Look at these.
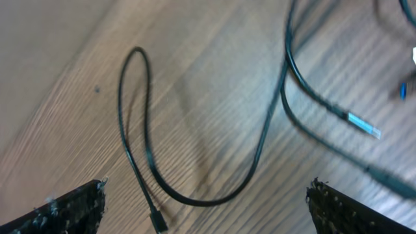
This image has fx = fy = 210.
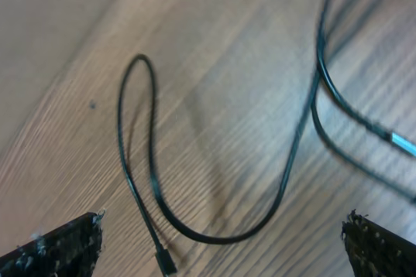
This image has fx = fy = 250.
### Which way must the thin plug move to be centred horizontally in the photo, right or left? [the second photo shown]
left

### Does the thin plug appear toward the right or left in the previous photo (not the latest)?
right

